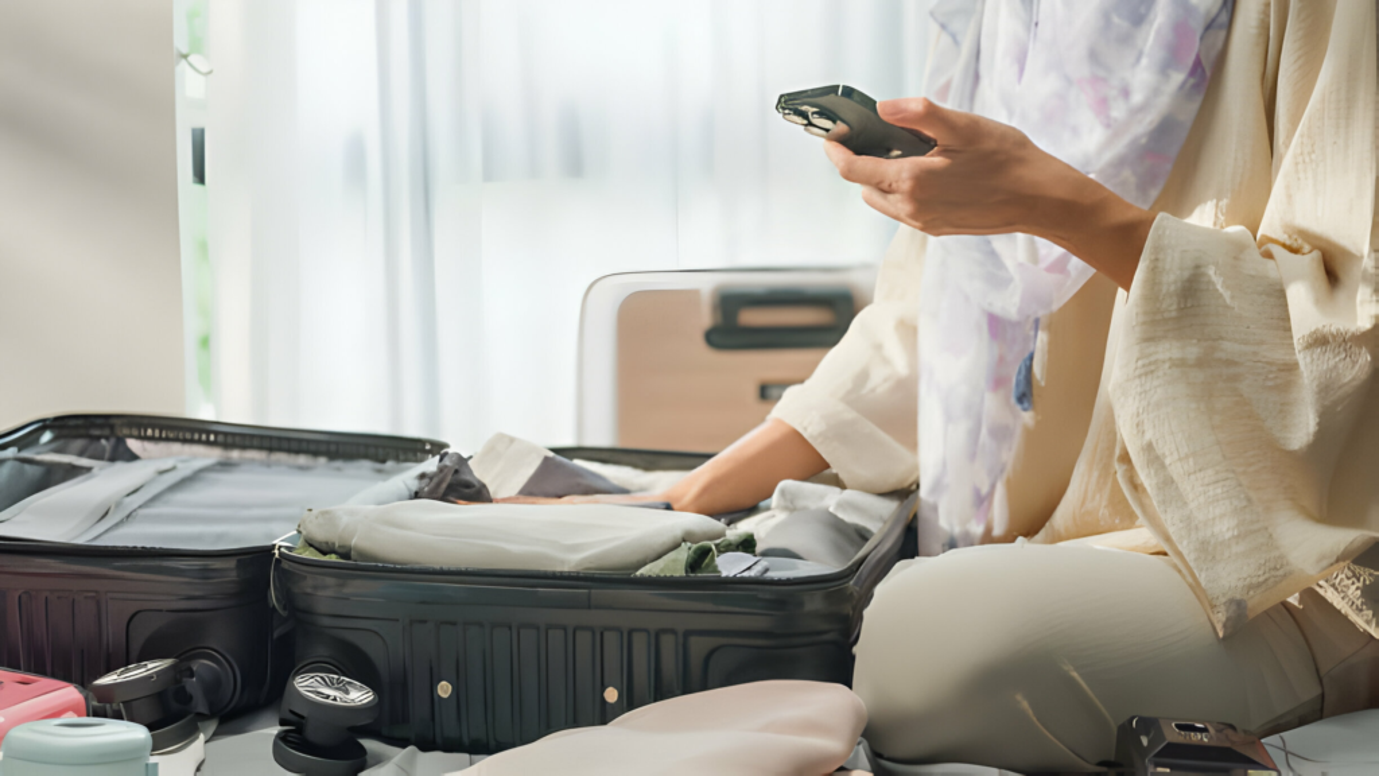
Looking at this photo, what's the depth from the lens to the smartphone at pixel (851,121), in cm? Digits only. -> 82.7
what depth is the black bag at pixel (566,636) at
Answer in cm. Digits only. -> 74.2
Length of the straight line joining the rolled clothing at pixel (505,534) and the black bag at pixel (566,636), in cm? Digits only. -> 10.1
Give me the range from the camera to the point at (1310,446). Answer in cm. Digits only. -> 69.8
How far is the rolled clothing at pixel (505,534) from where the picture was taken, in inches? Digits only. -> 31.6
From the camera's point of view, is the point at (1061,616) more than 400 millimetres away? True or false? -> true
